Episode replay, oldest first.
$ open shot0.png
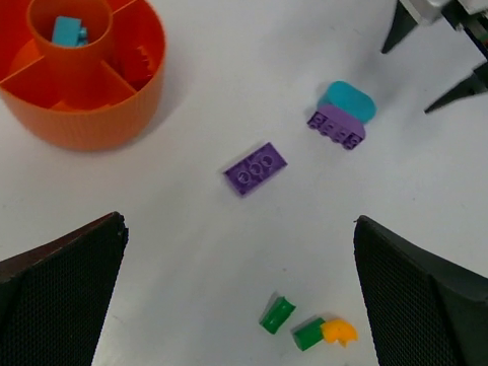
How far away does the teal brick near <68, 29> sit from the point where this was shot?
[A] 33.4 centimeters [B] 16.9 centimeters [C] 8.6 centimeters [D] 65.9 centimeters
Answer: A
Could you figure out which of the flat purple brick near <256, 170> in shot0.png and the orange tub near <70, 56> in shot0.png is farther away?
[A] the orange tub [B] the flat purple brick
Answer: B
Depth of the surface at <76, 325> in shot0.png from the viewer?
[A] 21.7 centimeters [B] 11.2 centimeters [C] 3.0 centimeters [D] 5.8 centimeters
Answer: B
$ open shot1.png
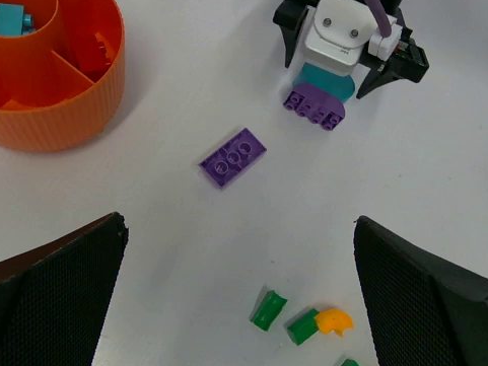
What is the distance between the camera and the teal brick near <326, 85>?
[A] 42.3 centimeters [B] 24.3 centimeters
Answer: A
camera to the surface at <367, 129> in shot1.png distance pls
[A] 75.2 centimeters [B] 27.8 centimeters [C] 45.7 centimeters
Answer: C
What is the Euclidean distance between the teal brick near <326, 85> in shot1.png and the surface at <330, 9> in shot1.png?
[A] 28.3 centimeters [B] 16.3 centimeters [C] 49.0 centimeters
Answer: B
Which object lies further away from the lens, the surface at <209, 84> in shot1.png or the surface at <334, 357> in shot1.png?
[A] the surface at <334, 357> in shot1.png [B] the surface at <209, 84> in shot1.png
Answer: B
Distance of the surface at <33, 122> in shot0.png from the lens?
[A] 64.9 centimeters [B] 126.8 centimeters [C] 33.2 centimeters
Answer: C
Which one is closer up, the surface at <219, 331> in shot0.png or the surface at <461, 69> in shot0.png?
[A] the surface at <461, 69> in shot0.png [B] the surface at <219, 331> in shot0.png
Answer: B
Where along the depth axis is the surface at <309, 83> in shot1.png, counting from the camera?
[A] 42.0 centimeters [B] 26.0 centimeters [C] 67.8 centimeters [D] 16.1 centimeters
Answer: A
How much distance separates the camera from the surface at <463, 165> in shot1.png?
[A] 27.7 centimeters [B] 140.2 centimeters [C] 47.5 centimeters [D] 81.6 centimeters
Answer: C
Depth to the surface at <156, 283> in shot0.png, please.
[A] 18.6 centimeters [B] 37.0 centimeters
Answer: B
